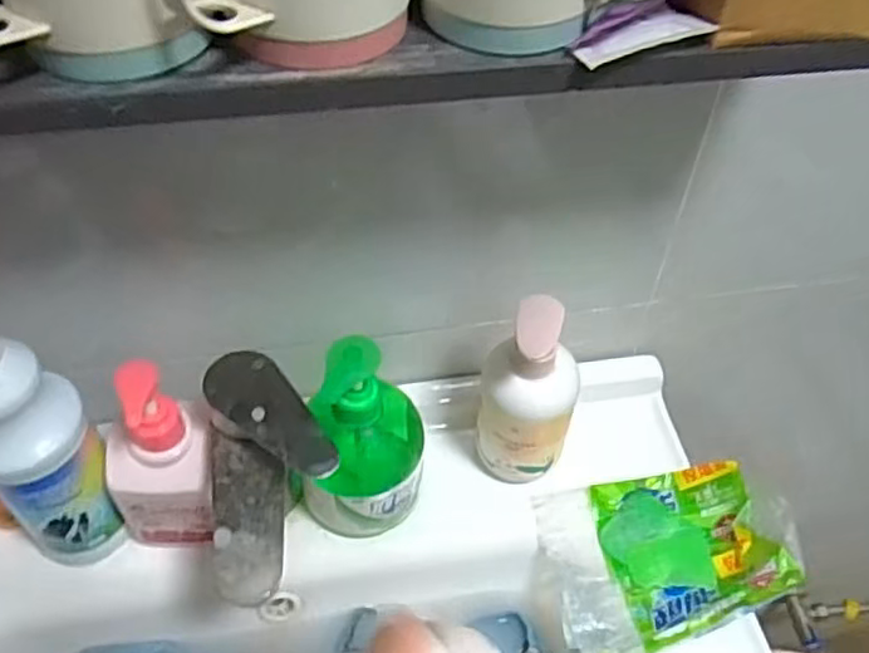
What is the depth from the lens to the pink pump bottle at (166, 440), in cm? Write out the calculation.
Opposite edges: (151, 361), (161, 545)
Actual size across the view ≈ 10.9 cm
Size in pixels = √((161 − 151)² + (545 − 361)²) = 184 px
Focal length ≈ 800 px
Distance from the camera = focal length × actual size / size in pixels = 800 × 10.9 / 184 = 47.4 cm
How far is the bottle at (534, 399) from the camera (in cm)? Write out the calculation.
Opposite edges: (539, 294), (520, 482)
Actual size across the view ≈ 12.3 cm
Size in pixels = √((539 − 520)² + (482 − 294)²) = 189 px
Distance from the camera = focal length × actual size / size in pixels = 800 × 12.3 / 189 = 52.1 cm
